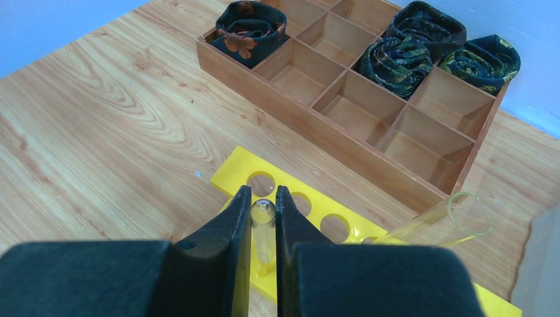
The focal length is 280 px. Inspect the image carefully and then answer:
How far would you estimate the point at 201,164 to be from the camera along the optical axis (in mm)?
322

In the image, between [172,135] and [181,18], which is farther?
[181,18]

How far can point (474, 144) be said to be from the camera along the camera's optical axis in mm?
307

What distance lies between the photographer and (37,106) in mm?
343

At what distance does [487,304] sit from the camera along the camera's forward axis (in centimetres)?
18.6

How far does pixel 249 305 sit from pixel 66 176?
0.771 ft

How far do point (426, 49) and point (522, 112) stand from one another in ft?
0.686

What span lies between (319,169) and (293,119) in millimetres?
67

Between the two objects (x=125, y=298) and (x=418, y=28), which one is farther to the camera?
(x=418, y=28)

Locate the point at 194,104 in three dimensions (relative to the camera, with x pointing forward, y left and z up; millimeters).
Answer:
(364, 106, 68)

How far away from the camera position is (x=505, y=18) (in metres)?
0.358

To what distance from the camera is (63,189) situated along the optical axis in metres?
0.294

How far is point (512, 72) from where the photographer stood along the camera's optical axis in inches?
13.85

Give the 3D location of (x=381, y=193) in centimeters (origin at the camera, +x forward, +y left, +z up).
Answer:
(32.2, -11.8, -4.1)

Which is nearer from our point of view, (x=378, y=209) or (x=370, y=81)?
(x=378, y=209)

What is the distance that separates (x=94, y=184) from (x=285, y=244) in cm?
29.8

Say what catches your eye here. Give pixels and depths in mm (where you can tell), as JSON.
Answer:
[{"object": "yellow rack", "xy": [232, 174], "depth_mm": 219}, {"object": "wooden divided tray", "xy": [370, 99], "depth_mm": 358}, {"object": "thin clear glass tube", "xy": [262, 214]}]

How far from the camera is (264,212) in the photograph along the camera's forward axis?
0.125m
